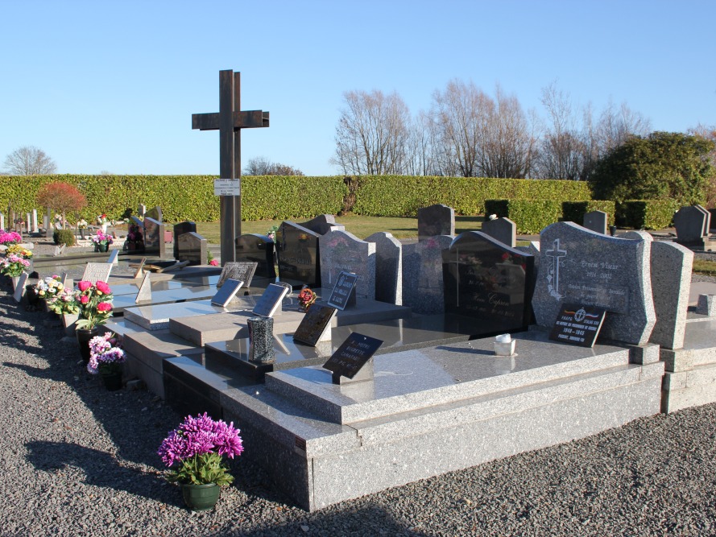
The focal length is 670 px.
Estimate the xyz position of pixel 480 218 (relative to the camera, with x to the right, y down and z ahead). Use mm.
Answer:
(6279, -2561, 34389)

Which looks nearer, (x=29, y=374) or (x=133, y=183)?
(x=29, y=374)

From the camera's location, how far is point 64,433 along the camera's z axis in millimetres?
4868

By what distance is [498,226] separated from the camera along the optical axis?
44.5 feet

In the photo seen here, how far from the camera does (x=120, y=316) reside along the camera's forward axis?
7.98 metres

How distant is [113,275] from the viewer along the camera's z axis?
36.0ft

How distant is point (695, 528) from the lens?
3.46 m

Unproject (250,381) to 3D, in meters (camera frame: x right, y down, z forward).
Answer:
(-0.77, 0.82, 4.86)

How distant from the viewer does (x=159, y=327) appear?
6.96 metres

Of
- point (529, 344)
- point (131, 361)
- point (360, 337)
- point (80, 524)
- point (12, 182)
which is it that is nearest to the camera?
point (80, 524)

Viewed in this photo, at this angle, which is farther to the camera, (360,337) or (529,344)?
(529,344)

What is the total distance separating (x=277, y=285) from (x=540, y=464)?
121 inches

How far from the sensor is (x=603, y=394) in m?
4.88

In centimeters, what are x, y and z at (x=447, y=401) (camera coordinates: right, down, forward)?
(56, 84, 423)

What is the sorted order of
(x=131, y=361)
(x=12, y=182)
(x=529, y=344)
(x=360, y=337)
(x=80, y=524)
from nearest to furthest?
(x=80, y=524)
(x=360, y=337)
(x=529, y=344)
(x=131, y=361)
(x=12, y=182)

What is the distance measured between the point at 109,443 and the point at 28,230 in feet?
71.2

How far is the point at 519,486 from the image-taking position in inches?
155

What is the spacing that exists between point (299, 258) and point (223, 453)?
6.16 m

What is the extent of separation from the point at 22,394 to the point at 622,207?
27204mm

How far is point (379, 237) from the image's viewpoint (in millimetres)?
8264

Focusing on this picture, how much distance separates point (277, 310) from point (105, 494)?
9.96ft

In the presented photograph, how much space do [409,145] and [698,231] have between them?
2902cm
